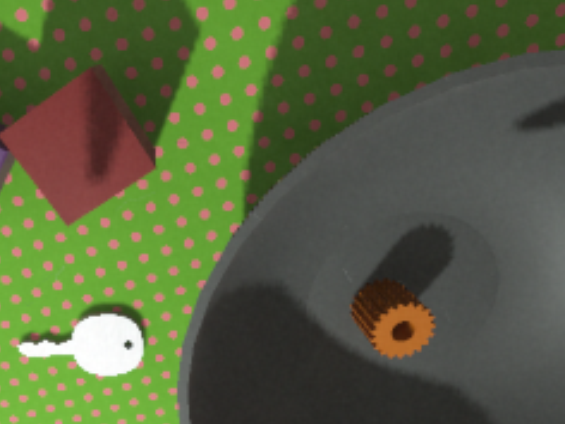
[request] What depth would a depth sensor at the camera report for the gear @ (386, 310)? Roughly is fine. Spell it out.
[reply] Eighteen centimetres.
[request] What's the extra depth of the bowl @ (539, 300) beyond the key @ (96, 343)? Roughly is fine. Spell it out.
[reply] Three centimetres.
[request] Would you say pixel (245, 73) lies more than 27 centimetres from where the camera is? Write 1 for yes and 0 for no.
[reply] 0
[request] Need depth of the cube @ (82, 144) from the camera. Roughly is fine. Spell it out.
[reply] Thirteen centimetres.
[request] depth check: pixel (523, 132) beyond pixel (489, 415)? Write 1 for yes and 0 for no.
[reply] 0
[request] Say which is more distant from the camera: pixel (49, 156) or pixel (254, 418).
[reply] Pixel (254, 418).
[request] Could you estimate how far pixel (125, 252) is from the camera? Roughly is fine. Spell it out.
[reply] Seventeen centimetres.
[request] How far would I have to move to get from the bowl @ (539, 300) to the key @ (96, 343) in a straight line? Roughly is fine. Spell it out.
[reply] Sixteen centimetres.
